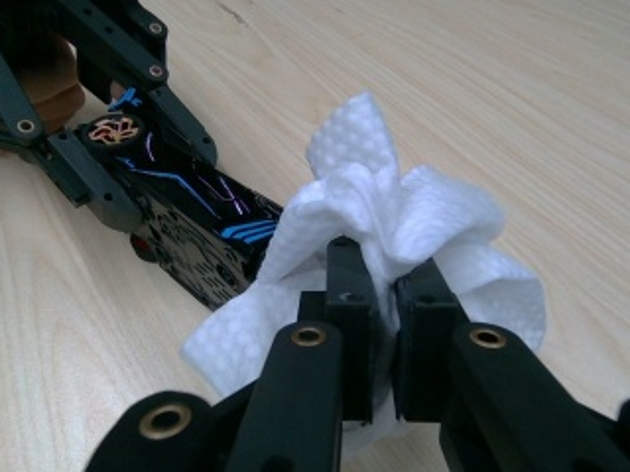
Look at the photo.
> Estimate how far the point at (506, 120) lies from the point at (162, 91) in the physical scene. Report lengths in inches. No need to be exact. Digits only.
8
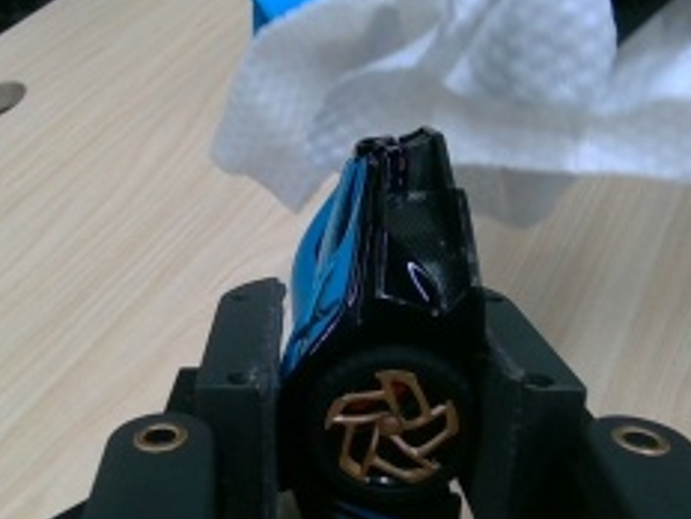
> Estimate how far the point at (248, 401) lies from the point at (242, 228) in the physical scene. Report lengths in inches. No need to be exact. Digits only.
9
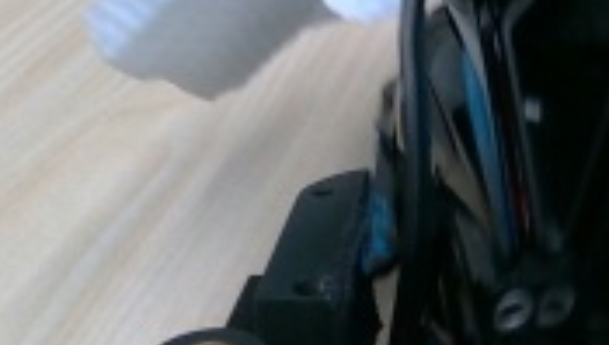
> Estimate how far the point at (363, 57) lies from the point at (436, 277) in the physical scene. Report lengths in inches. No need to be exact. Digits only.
7
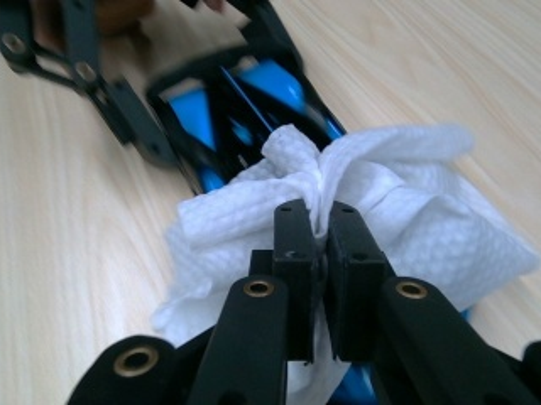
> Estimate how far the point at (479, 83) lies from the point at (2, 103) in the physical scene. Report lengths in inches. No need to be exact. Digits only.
10
